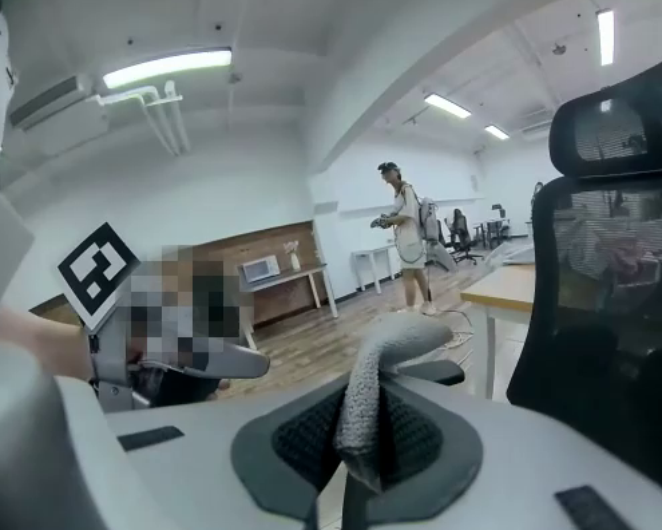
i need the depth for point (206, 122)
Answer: around 242 centimeters
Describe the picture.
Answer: A wide-angle view of a white-walled office with a gripper in the foreground, a black mesh chair on the right, and a person in pale clothes standing near some tables.
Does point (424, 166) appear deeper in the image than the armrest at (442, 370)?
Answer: yes
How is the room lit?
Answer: Brightly, by ceiling strip lights.
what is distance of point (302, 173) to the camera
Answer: around 305 centimeters
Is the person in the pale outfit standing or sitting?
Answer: The person is standing.
